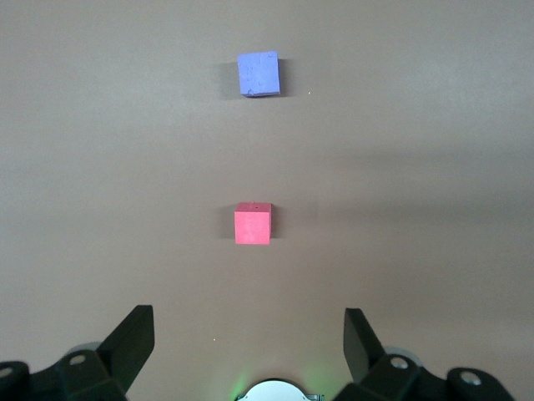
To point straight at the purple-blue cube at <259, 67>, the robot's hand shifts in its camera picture up.
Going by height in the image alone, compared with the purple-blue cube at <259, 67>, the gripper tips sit lower.
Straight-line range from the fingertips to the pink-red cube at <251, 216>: 39.0 cm.
